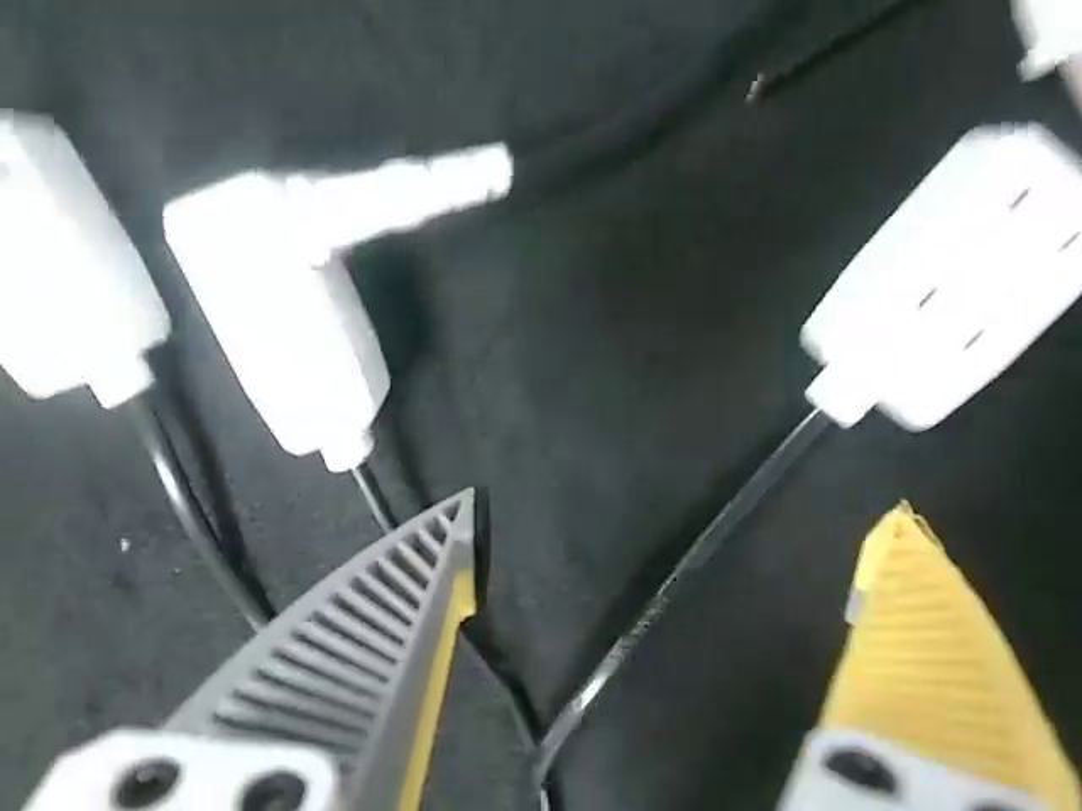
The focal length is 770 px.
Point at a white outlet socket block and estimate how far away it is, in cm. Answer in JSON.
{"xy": [971, 269], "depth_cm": 13.2}
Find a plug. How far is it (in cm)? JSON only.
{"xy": [85, 316], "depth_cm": 14.7}
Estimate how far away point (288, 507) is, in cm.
17.4
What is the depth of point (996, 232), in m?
0.129
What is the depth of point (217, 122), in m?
0.153
